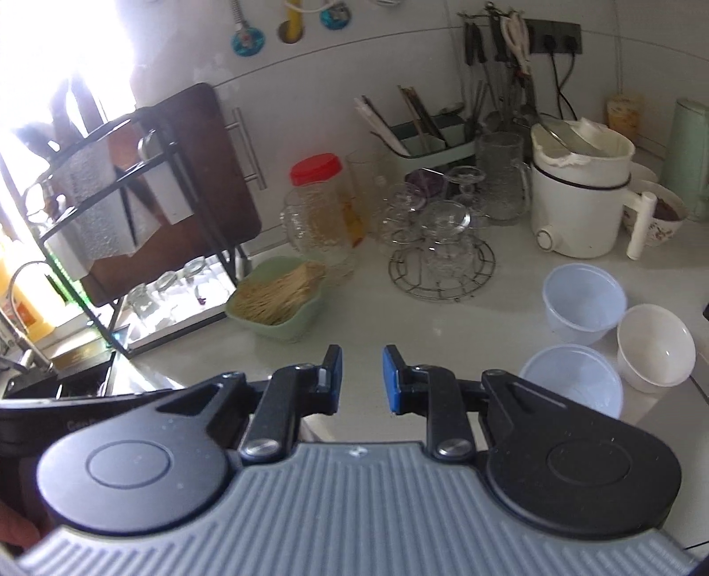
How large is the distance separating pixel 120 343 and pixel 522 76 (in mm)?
951

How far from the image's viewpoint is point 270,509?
3.9 centimetres

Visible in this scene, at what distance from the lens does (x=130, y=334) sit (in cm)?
53.8

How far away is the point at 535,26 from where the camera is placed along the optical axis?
0.512 metres

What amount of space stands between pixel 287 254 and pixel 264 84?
338 mm

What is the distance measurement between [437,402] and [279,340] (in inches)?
16.85

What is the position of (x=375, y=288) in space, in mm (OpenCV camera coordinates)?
(29, 28, 510)

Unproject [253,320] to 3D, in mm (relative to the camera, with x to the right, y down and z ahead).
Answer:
(-152, 72, 454)

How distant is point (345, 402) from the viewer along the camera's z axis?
0.368m

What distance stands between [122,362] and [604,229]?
0.892m

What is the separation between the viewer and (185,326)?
52.1 centimetres

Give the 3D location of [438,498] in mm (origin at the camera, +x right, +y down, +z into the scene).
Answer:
(13, 36, 41)

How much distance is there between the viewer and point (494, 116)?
58.1 cm

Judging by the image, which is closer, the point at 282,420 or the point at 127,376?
the point at 282,420

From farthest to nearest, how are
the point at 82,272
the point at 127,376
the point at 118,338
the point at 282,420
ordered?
the point at 118,338
the point at 127,376
the point at 82,272
the point at 282,420

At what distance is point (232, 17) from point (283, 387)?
591mm

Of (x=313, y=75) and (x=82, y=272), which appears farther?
(x=313, y=75)

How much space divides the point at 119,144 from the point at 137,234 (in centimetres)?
14.7

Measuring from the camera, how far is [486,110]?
579mm

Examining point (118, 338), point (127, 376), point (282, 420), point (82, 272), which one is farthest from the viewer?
point (118, 338)

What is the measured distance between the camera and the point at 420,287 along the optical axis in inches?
18.89

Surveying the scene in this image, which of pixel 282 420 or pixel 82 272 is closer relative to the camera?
pixel 282 420

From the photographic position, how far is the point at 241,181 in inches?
20.69
